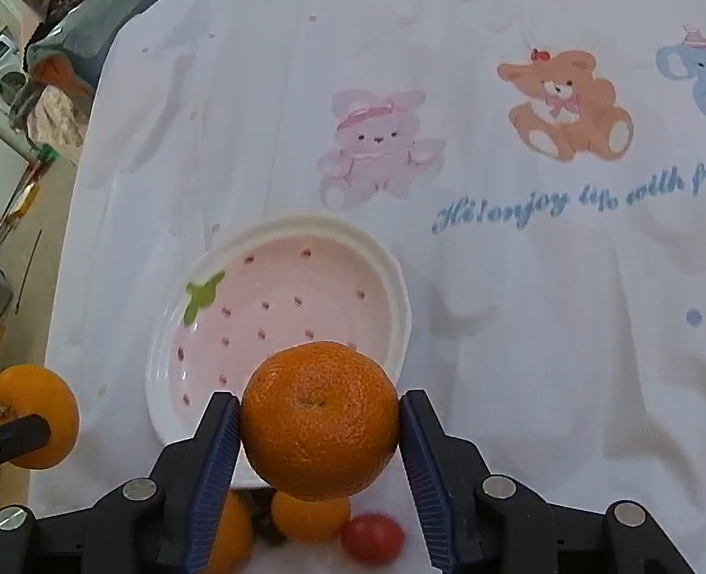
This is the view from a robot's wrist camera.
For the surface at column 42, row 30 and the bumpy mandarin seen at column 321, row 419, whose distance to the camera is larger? Farther: the surface at column 42, row 30
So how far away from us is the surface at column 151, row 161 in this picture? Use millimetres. I'd say 457 millimetres.
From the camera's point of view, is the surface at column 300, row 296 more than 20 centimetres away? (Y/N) Y
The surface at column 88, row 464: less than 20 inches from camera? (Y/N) Y
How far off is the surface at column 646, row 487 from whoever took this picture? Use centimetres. Depth: 18 centimetres.
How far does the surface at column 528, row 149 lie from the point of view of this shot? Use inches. Roughly 12 inches.
